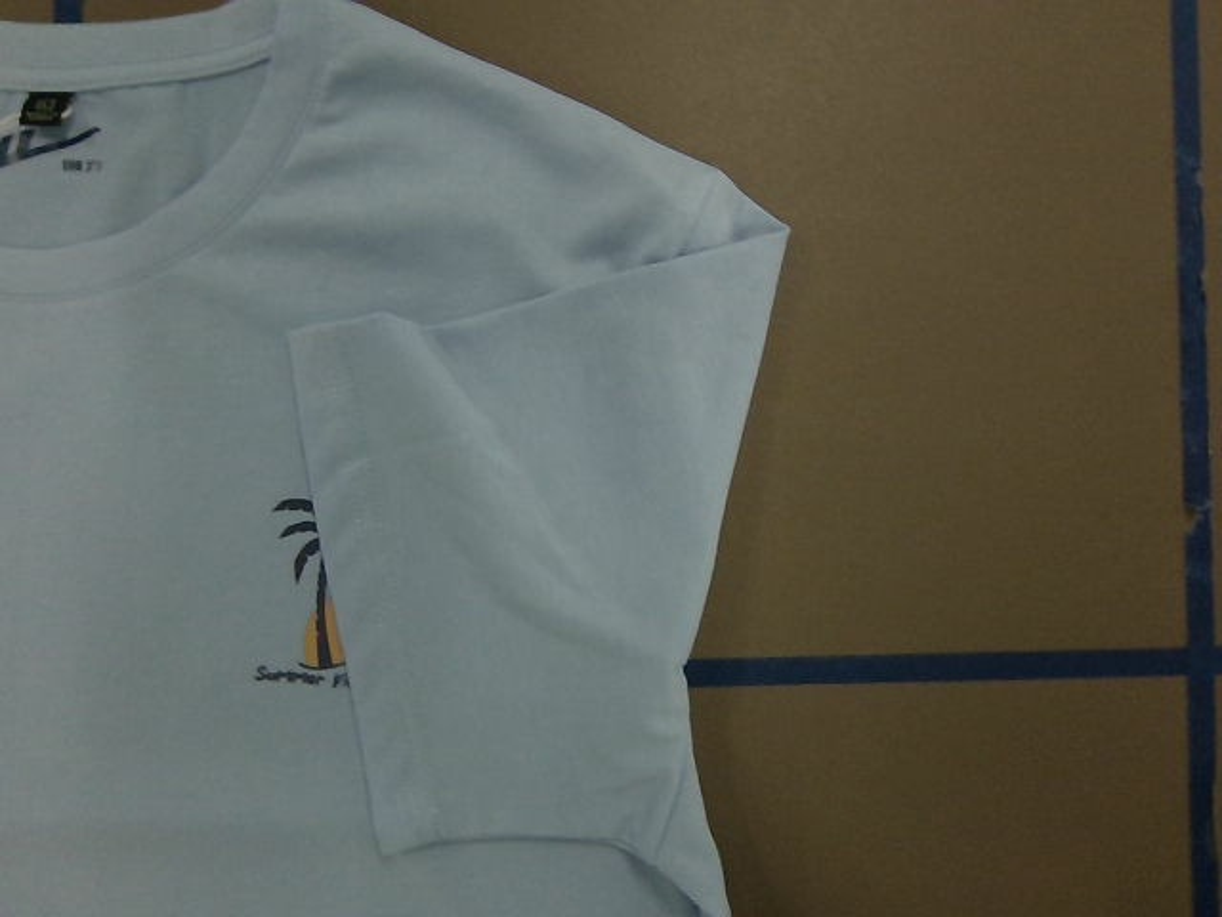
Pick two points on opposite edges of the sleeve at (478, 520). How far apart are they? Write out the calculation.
True size ≈ 13.4 cm
Opposite edges: (315, 506), (715, 542)
Apparent size = √((715 − 315)² + (542 − 506)²) = 402 px
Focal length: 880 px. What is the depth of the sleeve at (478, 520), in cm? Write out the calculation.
Depth = focal length × true size / apparent size = 880 × 13.4 / 402 = 29.3 cm
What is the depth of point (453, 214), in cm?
30.5
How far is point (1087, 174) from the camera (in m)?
0.314
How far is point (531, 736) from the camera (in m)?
0.295
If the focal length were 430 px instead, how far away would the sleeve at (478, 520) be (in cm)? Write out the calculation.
Depth = focal length × true size / apparent size = 430 × 13.4 / 402 = 14.3 cm
